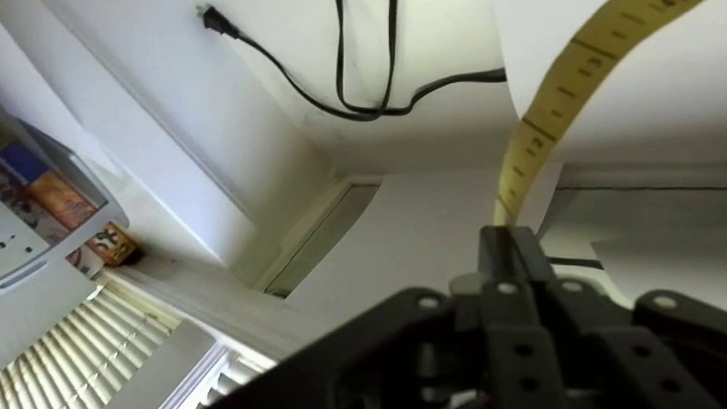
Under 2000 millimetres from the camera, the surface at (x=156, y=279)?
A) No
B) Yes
B
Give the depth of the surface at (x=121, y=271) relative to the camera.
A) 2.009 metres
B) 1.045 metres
B
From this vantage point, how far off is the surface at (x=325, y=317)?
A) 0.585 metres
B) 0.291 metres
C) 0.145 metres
A
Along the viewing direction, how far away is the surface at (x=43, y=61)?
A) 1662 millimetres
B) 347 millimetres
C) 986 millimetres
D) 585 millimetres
D
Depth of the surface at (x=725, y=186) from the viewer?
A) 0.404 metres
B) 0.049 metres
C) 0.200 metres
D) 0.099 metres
A
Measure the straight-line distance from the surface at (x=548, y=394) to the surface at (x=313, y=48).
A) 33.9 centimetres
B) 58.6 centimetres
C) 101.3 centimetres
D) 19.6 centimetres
B
